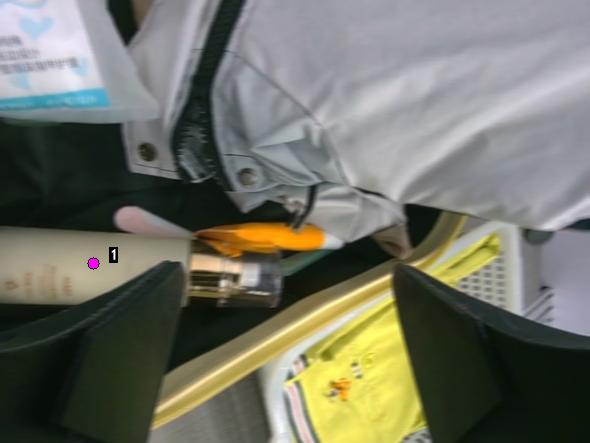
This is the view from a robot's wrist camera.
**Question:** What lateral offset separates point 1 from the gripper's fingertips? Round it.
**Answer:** 4 inches left

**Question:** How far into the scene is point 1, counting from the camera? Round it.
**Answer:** 8 inches

